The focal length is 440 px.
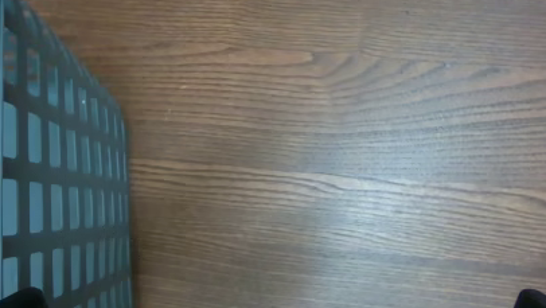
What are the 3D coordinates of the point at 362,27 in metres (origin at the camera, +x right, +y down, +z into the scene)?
(0.091, -0.129, 0.447)

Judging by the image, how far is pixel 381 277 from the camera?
413mm

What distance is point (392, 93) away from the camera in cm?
43.6

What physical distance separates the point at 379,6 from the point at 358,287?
0.925ft

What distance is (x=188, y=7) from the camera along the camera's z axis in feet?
1.510

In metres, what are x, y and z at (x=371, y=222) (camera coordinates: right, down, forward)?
(0.095, 0.066, 0.421)

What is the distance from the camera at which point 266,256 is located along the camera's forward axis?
422 millimetres

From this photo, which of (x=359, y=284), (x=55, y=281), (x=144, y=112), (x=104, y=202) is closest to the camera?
(x=55, y=281)

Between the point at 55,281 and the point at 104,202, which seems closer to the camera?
the point at 55,281

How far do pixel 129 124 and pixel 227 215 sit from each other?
13.8 cm

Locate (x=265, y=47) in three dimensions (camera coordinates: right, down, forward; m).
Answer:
(-0.008, -0.109, 0.450)

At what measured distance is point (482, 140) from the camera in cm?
42.5

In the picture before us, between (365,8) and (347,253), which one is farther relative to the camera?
(365,8)

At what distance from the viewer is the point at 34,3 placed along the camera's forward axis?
0.471 metres

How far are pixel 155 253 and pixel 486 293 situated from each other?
0.319 metres

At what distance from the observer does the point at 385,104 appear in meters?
0.435

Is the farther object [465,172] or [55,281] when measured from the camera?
[465,172]

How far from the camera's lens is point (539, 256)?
408mm

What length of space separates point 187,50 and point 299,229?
0.707 ft

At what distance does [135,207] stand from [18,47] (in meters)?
0.241

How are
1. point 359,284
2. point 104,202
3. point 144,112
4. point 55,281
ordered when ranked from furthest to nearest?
point 144,112
point 359,284
point 104,202
point 55,281

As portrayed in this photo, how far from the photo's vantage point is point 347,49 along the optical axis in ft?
1.458

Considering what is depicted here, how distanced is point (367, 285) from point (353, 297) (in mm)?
18
